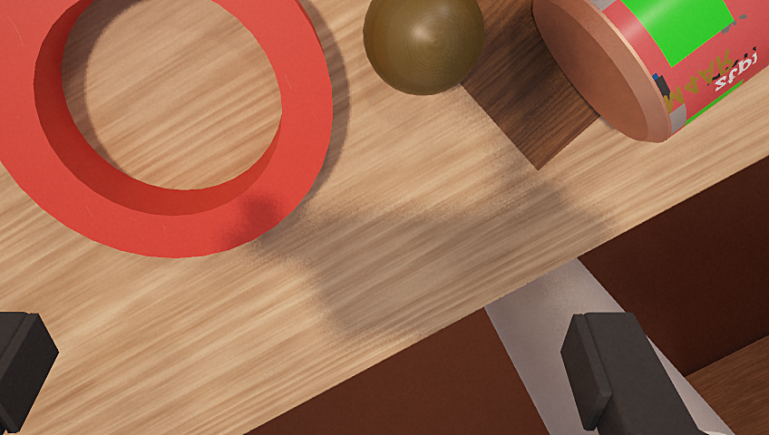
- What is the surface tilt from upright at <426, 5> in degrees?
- 55°.
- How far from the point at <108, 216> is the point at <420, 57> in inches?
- 4.7 inches.
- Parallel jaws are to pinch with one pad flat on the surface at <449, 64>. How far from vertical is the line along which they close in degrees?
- 24°.
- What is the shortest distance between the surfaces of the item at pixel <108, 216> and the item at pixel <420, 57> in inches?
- 0.5 inches.
